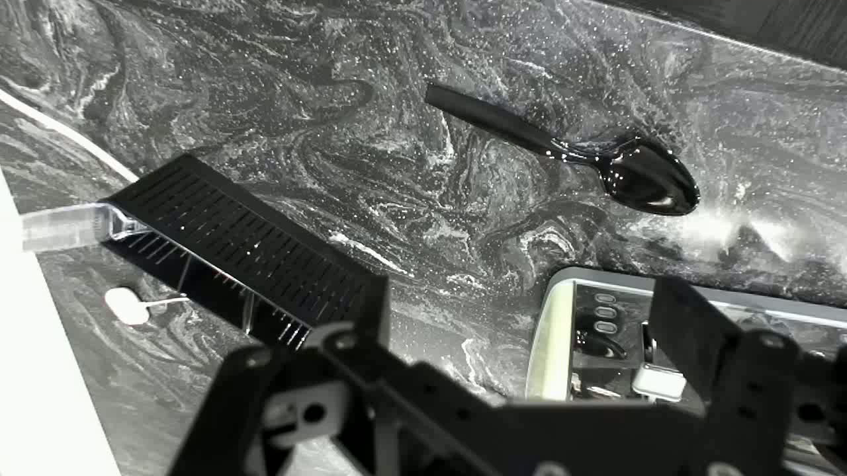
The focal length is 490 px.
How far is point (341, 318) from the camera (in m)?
0.48
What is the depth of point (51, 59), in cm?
49.7
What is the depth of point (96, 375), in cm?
86.3
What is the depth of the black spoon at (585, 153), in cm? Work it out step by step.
True size ≈ 23.1 cm
Opposite edges: (425, 98), (699, 193)
Size in the image = sqrt((699 - 425)^2 + (193 - 98)^2) = 290 px
Depth = focal length * true size / size in the image = 490 * 23.1 / 290 = 39.0 cm
